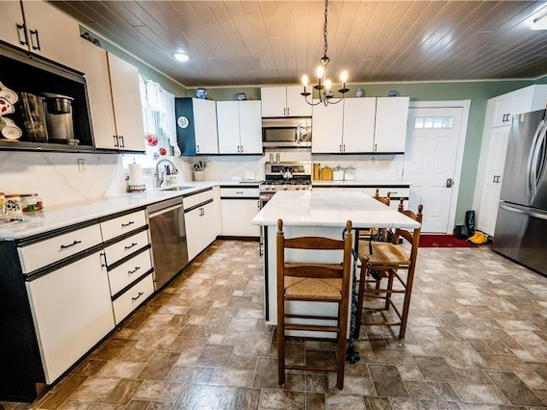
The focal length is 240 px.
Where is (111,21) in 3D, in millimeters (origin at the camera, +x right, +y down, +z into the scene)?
(-1440, -1638, 2198)

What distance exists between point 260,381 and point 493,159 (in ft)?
15.1

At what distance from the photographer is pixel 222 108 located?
3.95 metres

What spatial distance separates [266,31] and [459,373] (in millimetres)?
3136

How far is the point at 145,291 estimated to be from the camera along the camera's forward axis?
2.24 metres

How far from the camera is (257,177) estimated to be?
14.2ft

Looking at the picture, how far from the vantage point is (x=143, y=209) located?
2177mm

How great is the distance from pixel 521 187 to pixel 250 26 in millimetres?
3619

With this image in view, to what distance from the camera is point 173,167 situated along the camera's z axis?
3.44m

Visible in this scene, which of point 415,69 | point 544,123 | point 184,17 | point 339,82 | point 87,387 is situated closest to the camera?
point 87,387

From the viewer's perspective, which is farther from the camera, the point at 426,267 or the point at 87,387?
the point at 426,267

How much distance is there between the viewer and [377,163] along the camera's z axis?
163 inches

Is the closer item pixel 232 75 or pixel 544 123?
pixel 544 123

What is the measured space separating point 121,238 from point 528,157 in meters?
4.36

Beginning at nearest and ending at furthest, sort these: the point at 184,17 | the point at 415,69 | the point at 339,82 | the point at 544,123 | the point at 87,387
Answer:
the point at 87,387, the point at 184,17, the point at 544,123, the point at 415,69, the point at 339,82

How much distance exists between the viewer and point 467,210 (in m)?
4.14

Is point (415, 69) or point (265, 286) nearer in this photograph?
point (265, 286)

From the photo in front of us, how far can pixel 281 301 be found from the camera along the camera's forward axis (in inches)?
52.3

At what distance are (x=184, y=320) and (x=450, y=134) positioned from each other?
15.6ft

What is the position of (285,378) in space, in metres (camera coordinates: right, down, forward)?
(0.08, 1.08, 1.48)

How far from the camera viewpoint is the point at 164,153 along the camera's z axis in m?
3.45

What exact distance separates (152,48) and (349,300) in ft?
10.6

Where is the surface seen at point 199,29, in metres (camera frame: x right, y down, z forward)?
(-0.69, -1.65, 2.28)
